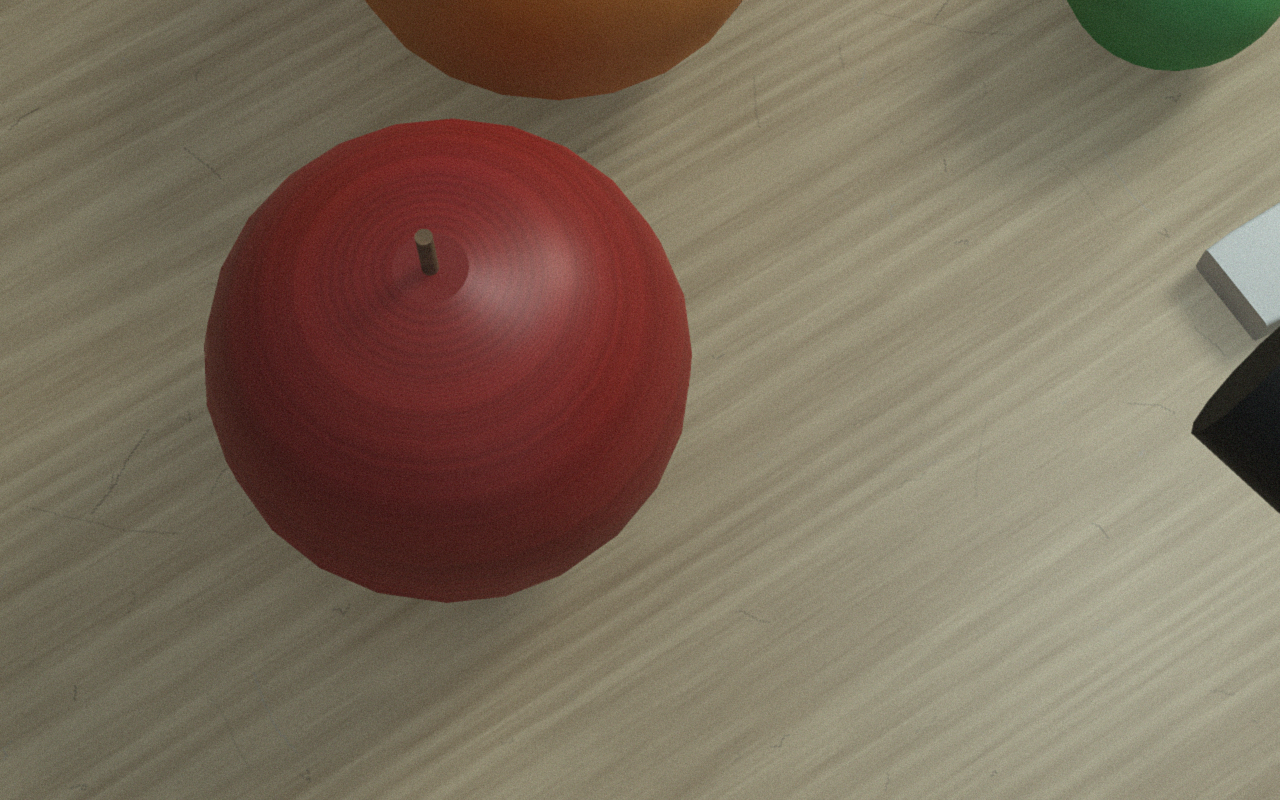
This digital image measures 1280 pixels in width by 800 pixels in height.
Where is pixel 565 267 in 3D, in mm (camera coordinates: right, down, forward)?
(-11, -19, 293)

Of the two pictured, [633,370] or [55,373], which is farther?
[55,373]

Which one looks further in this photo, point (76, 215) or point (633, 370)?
point (76, 215)

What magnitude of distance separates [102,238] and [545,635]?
0.11 m

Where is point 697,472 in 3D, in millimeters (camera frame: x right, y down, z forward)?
(10, 13, 353)

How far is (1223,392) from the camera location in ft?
0.79

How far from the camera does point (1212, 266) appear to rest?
0.36 m

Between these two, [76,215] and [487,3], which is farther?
[76,215]

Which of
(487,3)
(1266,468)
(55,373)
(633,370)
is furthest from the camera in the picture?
(55,373)

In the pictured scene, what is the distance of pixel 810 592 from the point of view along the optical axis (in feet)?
1.13

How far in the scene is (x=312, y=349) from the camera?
11.37 inches

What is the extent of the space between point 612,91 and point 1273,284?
0.398 ft

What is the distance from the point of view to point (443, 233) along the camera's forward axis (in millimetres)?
291

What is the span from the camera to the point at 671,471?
35.3 cm

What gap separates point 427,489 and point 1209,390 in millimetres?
149

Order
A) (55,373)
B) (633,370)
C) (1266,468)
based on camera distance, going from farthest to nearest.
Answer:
(55,373)
(633,370)
(1266,468)

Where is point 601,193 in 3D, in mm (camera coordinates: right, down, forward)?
(-6, -31, 307)

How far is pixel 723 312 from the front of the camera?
363 mm

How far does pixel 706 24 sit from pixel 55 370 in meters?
0.13

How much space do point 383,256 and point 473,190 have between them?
17 mm

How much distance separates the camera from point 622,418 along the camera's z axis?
29.7 cm

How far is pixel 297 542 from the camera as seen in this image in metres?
0.31

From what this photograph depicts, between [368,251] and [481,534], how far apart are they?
0.04 metres
